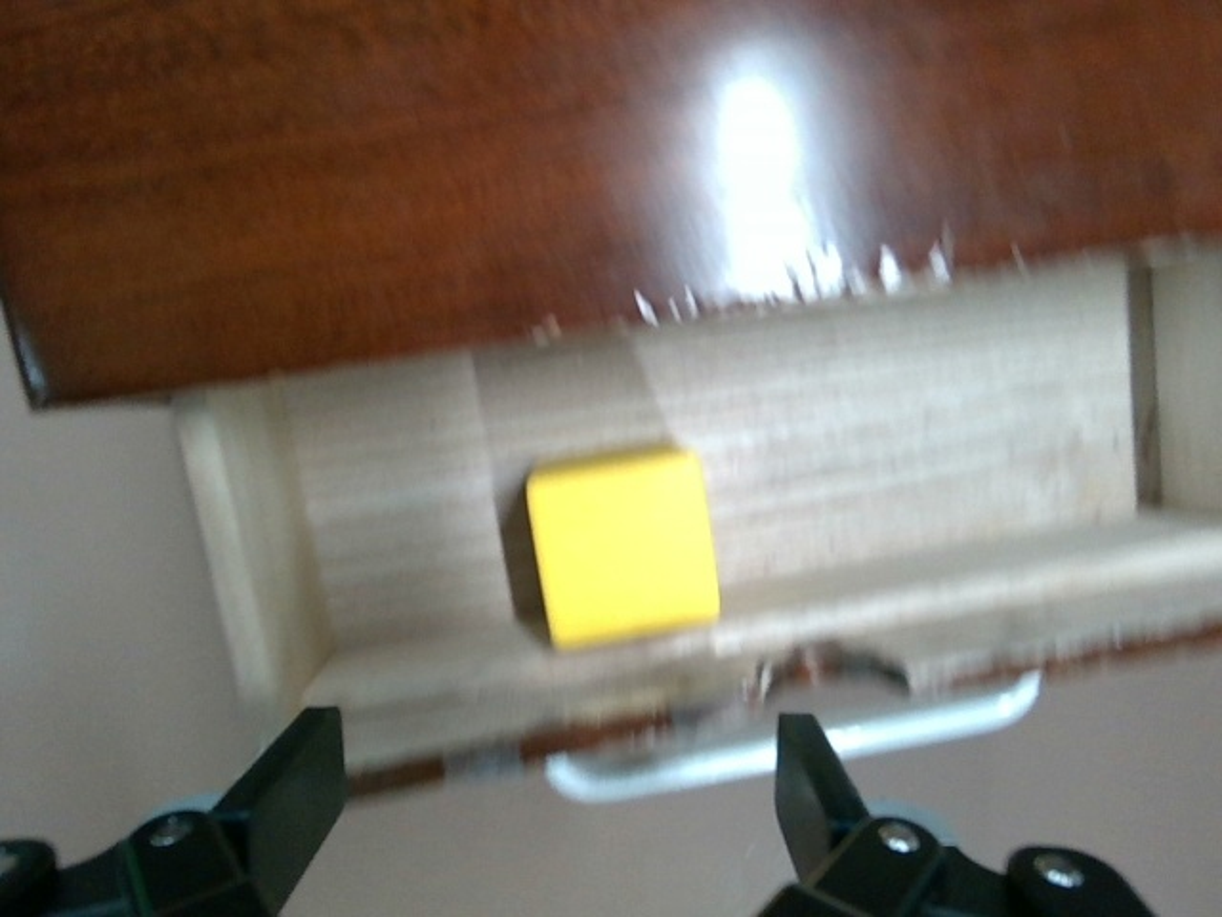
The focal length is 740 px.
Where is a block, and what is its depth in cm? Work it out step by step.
Position in the image: (621, 545)
Endpoints: (539, 559), (709, 532)
Apparent size = √((709 - 539)² + (559 - 532)²) = 172 px
Physical size ≈ 4.9 cm
Distance = focal length × physical size / apparent size = 740 × 4.9 / 172 = 21.1 cm
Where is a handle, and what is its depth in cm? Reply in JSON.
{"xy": [898, 734], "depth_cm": 24.7}
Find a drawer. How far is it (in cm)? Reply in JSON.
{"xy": [900, 480], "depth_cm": 26.6}
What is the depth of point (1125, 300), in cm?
26.5
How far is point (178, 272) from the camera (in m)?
0.16
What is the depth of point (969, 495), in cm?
26.8
